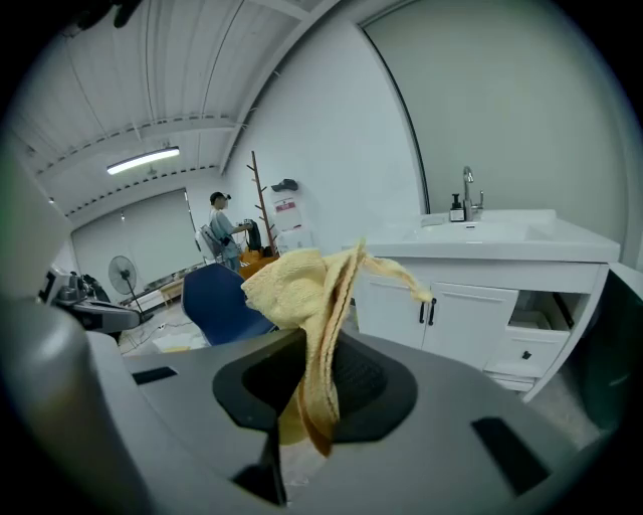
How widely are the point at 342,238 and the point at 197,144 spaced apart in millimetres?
3332

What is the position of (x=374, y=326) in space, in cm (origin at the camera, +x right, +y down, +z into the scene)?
(27.6, 36.9, 71.4)

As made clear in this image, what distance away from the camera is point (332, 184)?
3.914 ft

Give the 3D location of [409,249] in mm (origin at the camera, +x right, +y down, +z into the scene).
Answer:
(287, -15, 449)

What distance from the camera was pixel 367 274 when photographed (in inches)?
25.25

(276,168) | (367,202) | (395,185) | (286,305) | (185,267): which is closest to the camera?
(286,305)

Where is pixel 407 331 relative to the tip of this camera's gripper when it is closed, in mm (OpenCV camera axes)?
(393, 288, 473)

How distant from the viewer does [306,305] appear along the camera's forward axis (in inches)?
3.87

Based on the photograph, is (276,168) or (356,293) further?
(276,168)

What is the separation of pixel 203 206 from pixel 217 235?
2424mm

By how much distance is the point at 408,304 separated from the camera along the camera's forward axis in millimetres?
543

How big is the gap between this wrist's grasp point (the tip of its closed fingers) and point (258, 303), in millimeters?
43

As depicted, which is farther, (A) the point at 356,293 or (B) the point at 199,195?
(B) the point at 199,195

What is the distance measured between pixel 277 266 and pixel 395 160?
1.02m

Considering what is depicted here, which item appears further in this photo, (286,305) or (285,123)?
(285,123)

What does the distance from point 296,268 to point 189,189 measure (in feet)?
15.37

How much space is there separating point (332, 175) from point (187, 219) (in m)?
3.94

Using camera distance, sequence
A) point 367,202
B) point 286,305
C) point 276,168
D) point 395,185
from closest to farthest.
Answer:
point 286,305 < point 395,185 < point 367,202 < point 276,168

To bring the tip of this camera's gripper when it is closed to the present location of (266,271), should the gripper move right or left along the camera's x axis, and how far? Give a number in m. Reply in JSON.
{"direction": "left", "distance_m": 0.033}

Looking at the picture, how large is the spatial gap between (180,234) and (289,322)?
14.841 ft

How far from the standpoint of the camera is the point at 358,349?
0.244 feet

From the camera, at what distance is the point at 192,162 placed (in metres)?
2.60

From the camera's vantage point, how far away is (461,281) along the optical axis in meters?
0.37

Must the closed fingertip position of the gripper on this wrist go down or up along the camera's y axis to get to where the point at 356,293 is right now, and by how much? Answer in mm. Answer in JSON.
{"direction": "down", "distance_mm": 138}

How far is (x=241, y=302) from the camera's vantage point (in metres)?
1.02

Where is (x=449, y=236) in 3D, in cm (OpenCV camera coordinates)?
(45.9, -6.3, 44.3)

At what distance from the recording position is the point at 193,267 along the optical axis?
3222 mm
